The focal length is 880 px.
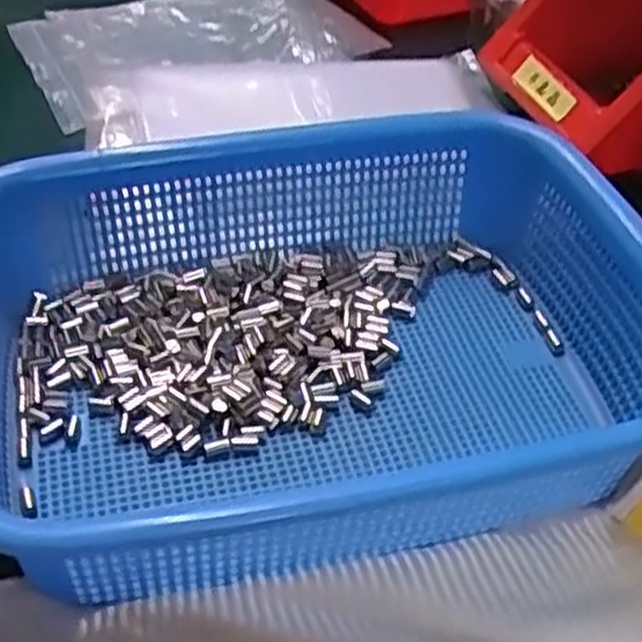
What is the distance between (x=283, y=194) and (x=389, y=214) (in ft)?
0.19

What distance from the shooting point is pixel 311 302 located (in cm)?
41.7

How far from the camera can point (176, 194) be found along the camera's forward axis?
41.0 centimetres

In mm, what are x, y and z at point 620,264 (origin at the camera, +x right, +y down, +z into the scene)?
(124, -23, 370)

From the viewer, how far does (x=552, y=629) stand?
30.8 cm

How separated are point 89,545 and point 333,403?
0.505ft

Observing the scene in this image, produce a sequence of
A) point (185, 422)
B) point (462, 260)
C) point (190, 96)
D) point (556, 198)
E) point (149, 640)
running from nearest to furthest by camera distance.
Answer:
point (149, 640), point (185, 422), point (556, 198), point (462, 260), point (190, 96)

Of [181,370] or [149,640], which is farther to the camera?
[181,370]

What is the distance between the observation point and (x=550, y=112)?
0.51 m

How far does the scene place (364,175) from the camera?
0.43 metres

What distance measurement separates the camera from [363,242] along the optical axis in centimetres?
45.5

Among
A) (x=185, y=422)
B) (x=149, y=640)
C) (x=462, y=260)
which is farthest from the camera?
(x=462, y=260)

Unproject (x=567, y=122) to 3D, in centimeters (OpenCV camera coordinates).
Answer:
(13.8, -11.1, 49.9)

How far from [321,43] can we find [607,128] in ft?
0.73

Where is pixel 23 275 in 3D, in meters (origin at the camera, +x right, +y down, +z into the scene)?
(-0.134, -0.020, 0.396)

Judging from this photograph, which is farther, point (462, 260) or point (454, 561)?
point (462, 260)

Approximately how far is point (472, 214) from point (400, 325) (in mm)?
78

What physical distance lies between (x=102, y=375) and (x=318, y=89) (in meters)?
0.29

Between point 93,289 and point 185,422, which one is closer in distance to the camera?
point 185,422

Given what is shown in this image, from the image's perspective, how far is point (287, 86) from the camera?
580 millimetres

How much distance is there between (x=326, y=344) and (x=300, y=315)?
2.0 centimetres

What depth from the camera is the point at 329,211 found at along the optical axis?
0.44 metres

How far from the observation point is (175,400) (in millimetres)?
375
